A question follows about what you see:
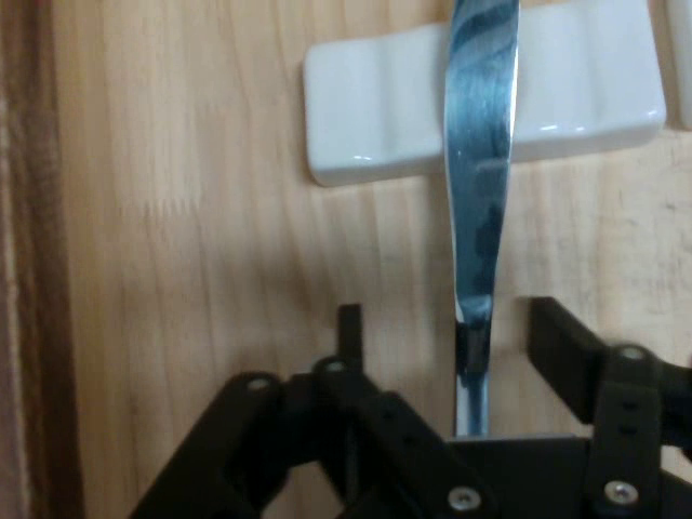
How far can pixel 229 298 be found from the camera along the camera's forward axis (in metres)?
0.222

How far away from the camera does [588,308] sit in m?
0.199

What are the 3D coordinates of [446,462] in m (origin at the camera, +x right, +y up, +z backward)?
(0.015, -0.031, -0.101)

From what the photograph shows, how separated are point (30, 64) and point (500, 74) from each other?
160 millimetres

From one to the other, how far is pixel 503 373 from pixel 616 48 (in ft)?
0.328

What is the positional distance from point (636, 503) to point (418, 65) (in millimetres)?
139

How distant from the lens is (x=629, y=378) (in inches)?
5.30

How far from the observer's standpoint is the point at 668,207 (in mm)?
195

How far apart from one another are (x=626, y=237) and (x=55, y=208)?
0.190 meters

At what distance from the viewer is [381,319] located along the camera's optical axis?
21.1 cm

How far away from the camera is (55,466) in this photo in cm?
21.9

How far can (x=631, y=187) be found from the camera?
197 millimetres

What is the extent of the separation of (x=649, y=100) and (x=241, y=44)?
0.130 meters

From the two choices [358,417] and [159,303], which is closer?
[358,417]

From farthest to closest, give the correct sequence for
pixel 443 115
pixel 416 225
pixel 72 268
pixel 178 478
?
pixel 72 268
pixel 416 225
pixel 443 115
pixel 178 478

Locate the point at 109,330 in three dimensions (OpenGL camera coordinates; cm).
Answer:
(-8.3, -2.5, -23.0)

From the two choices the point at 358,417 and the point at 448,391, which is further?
the point at 448,391

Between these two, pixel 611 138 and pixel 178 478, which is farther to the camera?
pixel 611 138

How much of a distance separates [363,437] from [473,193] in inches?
3.78

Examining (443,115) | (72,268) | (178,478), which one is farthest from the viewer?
(72,268)

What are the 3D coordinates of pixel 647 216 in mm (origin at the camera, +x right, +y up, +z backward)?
(89, 12, -196)

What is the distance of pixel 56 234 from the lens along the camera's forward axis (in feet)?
0.759

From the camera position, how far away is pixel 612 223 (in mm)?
198
